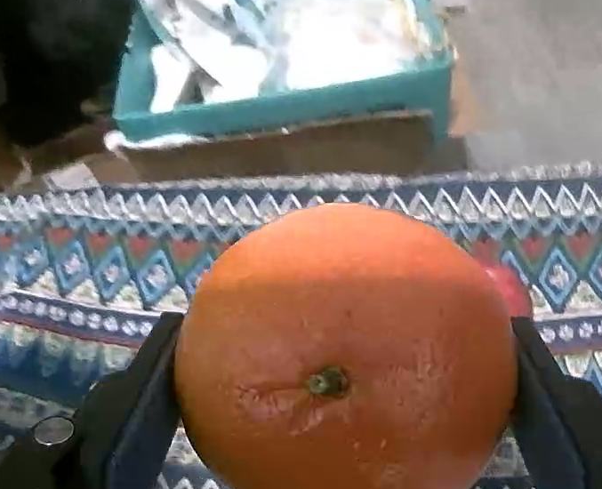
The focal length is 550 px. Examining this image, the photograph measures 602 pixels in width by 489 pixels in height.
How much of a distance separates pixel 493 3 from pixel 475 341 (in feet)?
4.156

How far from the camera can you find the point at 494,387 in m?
0.092

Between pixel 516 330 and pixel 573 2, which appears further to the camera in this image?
pixel 573 2

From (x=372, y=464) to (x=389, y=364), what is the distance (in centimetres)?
1.7

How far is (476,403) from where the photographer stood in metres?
0.089

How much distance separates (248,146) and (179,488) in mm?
359

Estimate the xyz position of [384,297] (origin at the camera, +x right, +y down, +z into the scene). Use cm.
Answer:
(1.4, 0.9, 9.1)

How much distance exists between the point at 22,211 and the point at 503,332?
1.475ft

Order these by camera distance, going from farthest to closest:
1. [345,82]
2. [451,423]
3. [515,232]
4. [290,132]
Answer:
1. [290,132]
2. [345,82]
3. [515,232]
4. [451,423]

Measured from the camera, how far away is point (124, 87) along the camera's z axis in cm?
55.7

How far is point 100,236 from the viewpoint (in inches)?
16.23

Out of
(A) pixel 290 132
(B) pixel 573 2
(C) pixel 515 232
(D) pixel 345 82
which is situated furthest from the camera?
(B) pixel 573 2

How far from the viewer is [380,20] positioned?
53.0cm

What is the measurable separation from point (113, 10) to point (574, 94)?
33.10 inches

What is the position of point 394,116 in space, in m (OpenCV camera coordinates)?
(0.094, -0.129, 0.541)

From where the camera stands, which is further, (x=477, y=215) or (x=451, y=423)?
(x=477, y=215)

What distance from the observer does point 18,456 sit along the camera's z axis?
7.3cm

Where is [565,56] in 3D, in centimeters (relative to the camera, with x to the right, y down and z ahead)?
(55.5, -38.9, 101.0)

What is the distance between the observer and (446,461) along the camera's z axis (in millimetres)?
88

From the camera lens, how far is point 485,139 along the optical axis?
2.993ft

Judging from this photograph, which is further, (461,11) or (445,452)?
(461,11)

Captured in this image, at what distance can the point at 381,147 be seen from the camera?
0.586 metres
